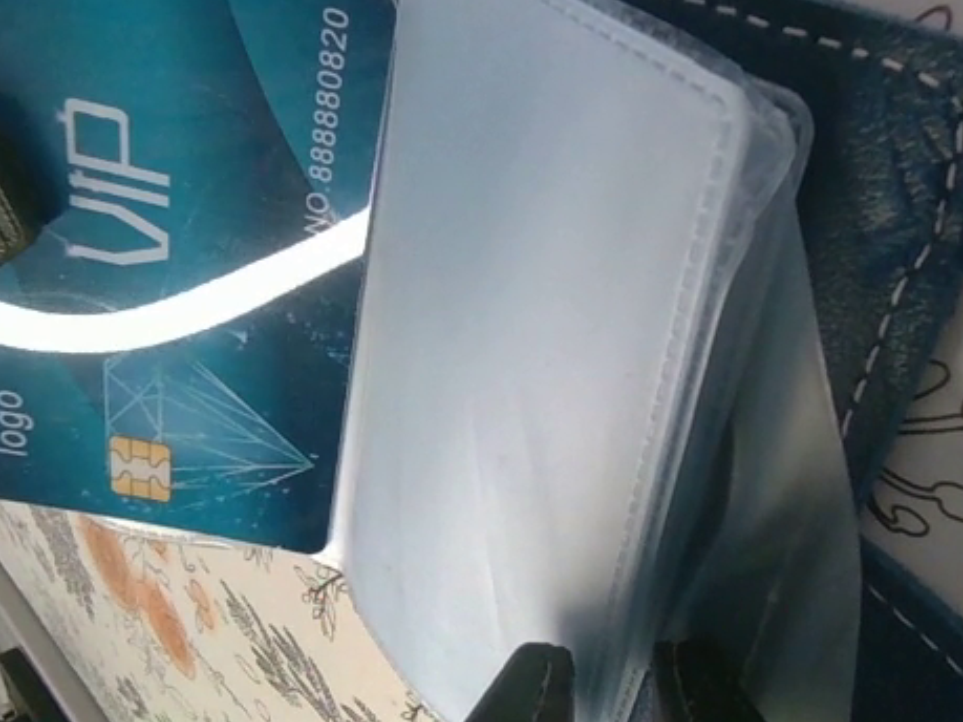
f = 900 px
Q1. What's the lateral misalignment of the blue credit card near 168,55 relative to the jaws? Tell me briefly.
A1. For the blue credit card near 168,55: 51 millimeters left.

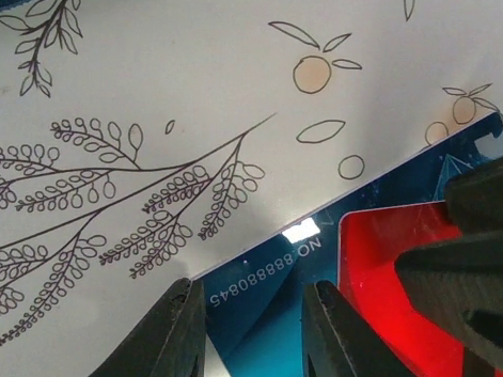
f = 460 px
Q2. What's the lateral misalignment of the red credit card near 378,231 relative to the jaws? Tell me briefly.
A2. For the red credit card near 378,231: 28 millimeters right.

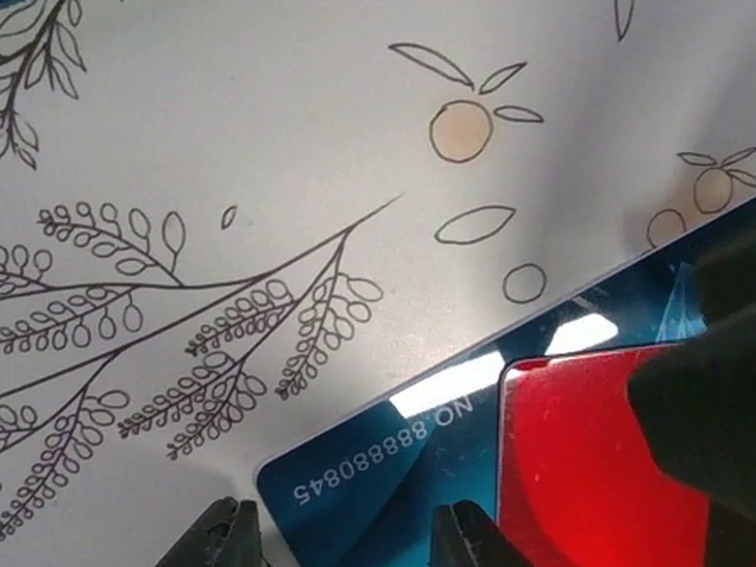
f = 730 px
Q3. What's the lateral misalignment of the red credit card near 602,522 relative to the jaws? Tell me briefly.
A3. For the red credit card near 602,522: 39 millimeters right.

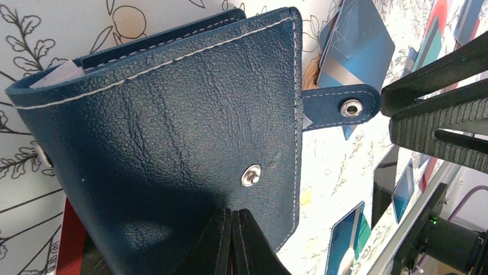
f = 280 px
Q4. What's the lateral misalignment of the dark blue card holder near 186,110 relative to the jaws? Tell me briefly.
A4. For the dark blue card holder: 12 millimeters left.

